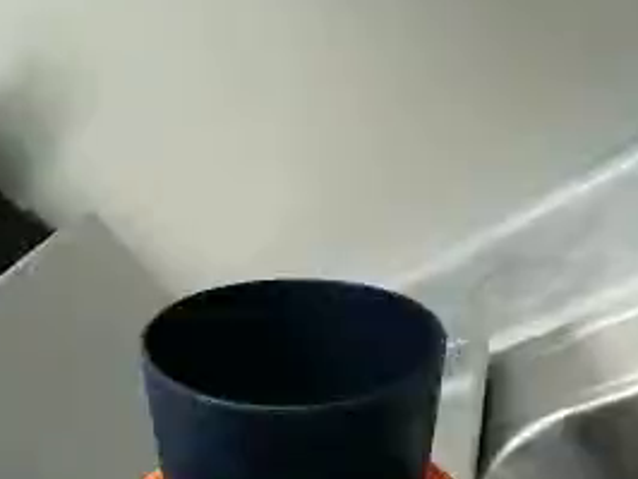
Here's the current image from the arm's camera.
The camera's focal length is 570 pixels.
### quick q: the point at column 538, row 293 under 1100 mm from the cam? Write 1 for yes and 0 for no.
1

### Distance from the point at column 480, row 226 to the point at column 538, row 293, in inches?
3.0

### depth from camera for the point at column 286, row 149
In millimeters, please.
540

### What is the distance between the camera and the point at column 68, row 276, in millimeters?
479

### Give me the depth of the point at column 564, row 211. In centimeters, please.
47.1

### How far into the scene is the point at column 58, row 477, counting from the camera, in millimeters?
378

